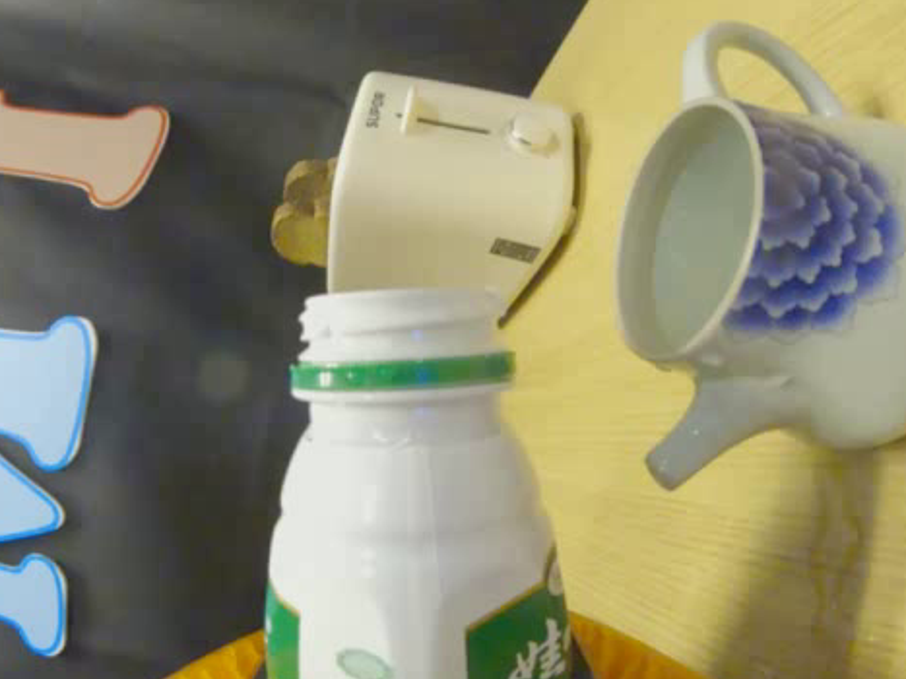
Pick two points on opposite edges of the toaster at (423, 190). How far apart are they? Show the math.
True size ≈ 16.4 cm
Opposite edges: (330, 179), (574, 208)
Size in pixels = √((574 - 330)² + (208 - 179)²) = 246 px
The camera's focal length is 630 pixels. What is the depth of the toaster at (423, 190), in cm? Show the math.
Depth = focal length · true size / size in pixels = 630 · 16.4 / 246 = 42.0 cm
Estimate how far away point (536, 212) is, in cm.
40.3
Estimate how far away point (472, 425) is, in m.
0.10
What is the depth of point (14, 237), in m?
0.56
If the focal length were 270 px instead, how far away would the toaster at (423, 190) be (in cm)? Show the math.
Depth = focal length · true size / size in pixels = 270 · 16.4 / 246 = 18.0 cm
